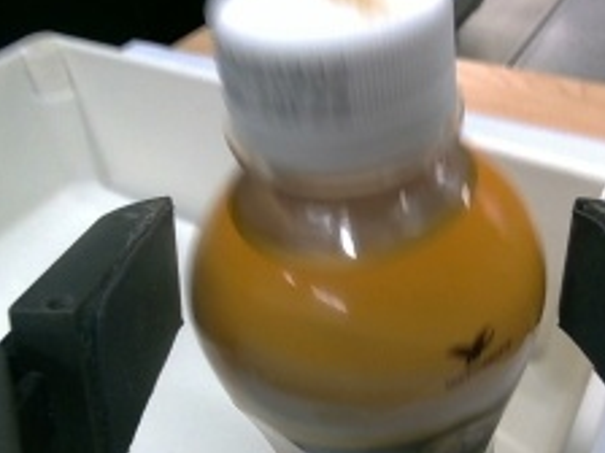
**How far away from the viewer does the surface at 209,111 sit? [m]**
About 0.253 meters from the camera.

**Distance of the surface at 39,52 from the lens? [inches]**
Looks like 11.6 inches.

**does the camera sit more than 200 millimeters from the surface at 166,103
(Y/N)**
Y

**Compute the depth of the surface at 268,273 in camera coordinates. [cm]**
Looks like 7.1 centimeters.

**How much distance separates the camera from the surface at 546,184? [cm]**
Roughly 17.5 centimeters.

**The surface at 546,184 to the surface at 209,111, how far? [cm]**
roughly 14.3 centimeters

